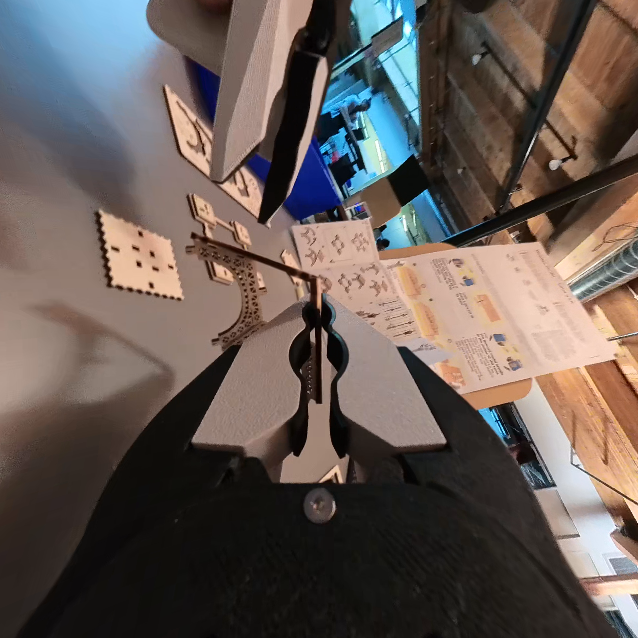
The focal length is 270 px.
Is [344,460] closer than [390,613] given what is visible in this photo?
No

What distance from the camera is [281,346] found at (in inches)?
3.70

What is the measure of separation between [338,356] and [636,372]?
5.549m

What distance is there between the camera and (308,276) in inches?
4.38

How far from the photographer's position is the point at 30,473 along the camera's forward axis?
0.297ft

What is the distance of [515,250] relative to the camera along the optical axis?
23.90 inches

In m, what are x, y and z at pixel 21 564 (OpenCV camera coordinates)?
(-0.091, 0.075, 0.082)

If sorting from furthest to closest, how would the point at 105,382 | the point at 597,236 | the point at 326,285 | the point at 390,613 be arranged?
the point at 597,236, the point at 326,285, the point at 105,382, the point at 390,613

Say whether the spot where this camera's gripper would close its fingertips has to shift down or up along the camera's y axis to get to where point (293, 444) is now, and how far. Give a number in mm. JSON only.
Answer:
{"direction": "down", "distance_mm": 49}

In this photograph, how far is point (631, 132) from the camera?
2556 millimetres

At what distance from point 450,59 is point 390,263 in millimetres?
6505

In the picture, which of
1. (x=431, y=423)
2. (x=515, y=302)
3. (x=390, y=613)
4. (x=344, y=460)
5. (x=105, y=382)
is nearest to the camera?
(x=390, y=613)

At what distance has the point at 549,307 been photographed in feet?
1.781

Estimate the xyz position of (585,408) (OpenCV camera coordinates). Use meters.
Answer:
(4.735, 1.584, 4.753)

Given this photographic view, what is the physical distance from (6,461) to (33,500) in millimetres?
16

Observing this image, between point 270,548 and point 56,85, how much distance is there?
25.4cm

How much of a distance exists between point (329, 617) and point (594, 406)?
21.919 feet

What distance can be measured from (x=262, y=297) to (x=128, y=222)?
0.144 metres

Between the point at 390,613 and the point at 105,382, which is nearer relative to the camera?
the point at 390,613

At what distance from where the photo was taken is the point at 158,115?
9.67 inches

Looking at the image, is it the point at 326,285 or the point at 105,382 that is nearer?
the point at 105,382

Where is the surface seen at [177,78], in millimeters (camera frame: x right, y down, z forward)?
(-165, -281, 313)

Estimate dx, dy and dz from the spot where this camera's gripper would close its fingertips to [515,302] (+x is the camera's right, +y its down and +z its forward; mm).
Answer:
(390, -19, 379)

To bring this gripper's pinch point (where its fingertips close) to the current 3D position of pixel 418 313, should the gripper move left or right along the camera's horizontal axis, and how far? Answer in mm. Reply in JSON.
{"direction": "right", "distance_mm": 188}

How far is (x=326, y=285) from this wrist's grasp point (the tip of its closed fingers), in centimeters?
32.6

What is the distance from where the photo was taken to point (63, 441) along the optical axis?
0.332 feet

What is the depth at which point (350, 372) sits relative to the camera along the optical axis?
8.4 centimetres
